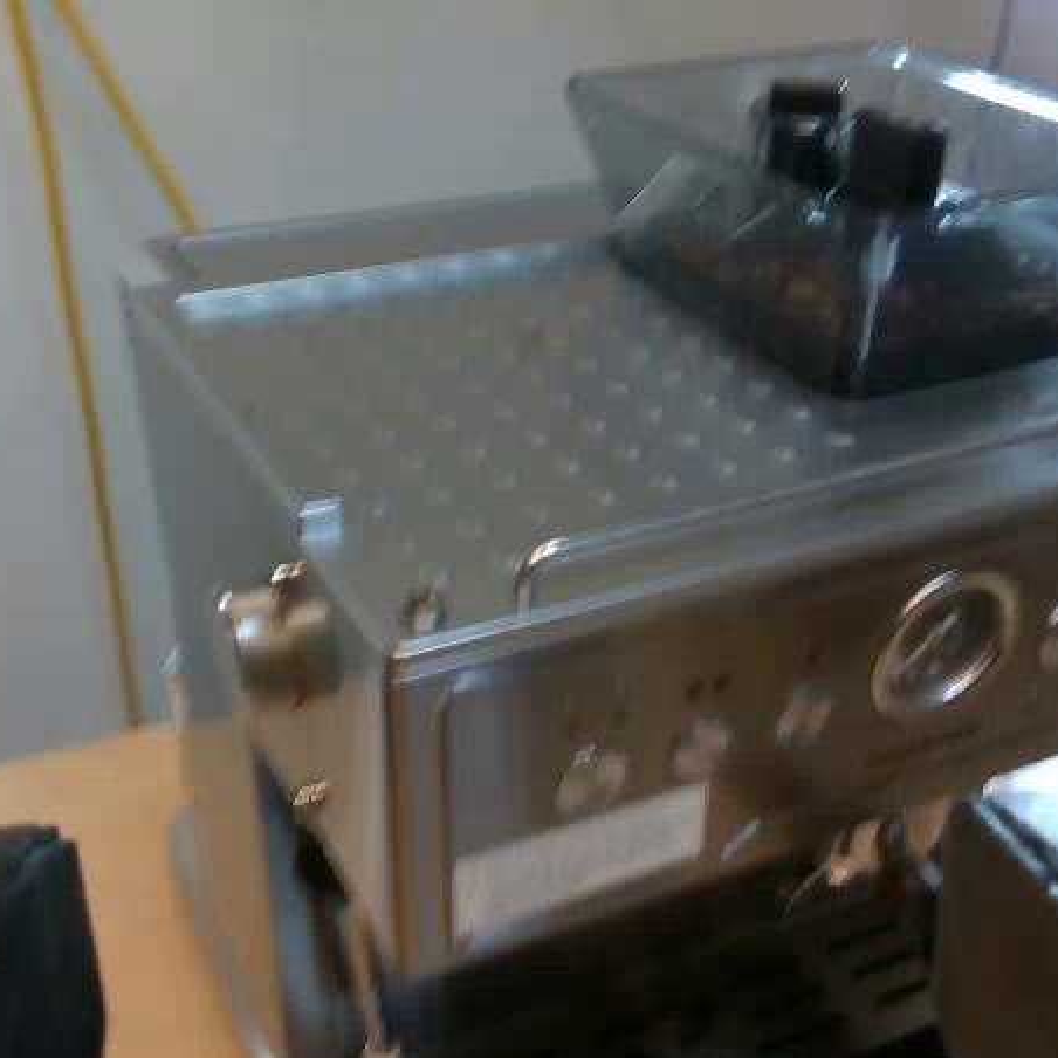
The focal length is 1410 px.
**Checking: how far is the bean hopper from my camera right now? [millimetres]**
I'd say 353 millimetres.

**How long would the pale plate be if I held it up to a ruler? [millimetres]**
About 65 millimetres, I think.

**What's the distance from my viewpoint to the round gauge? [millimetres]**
Its depth is about 352 millimetres.

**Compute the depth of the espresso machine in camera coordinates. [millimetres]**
I'd say 318 millimetres.

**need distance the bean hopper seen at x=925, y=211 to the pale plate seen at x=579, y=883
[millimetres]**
Approximately 186 millimetres.

